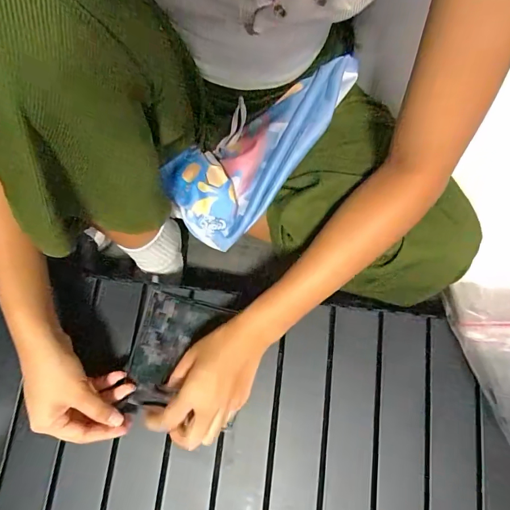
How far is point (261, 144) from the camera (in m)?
0.440
